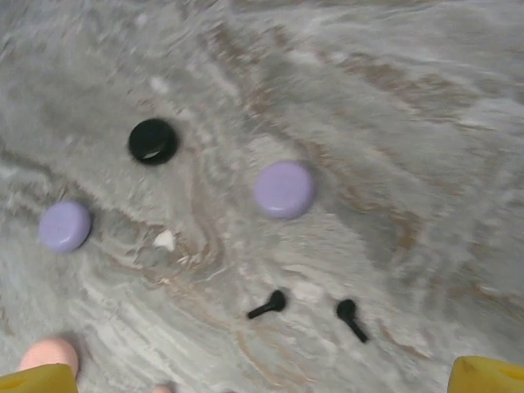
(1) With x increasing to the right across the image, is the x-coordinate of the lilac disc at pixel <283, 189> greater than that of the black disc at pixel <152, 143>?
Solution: yes
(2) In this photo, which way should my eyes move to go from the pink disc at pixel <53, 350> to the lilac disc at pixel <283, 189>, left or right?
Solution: right
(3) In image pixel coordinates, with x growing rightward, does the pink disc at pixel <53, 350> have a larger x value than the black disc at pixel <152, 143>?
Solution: no
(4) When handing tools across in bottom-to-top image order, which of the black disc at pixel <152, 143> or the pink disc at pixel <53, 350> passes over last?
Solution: the black disc
